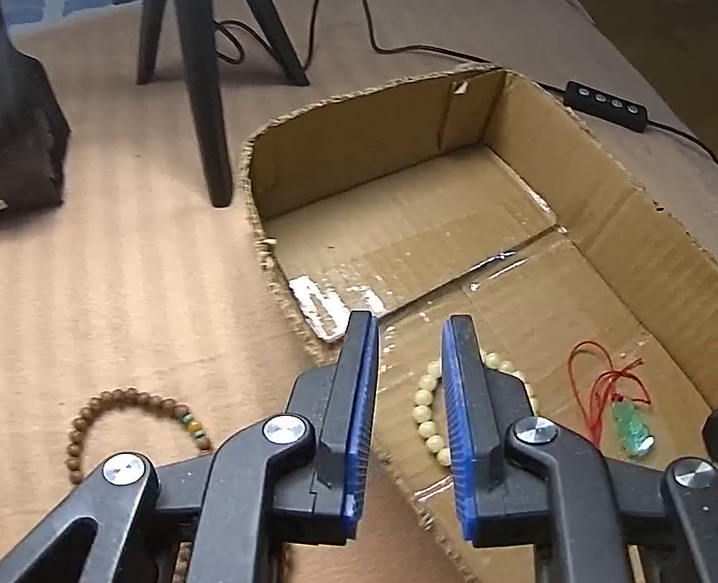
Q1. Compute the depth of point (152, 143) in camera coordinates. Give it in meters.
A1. 0.308 m

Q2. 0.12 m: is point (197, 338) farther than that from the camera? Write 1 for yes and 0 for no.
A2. 1

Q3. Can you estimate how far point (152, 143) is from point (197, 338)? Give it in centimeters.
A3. 14.0 cm

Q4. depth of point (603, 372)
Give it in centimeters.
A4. 24.4 cm

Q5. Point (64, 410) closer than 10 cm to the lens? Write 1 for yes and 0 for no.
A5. 0

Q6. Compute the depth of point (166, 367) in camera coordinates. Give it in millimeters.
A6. 237 mm

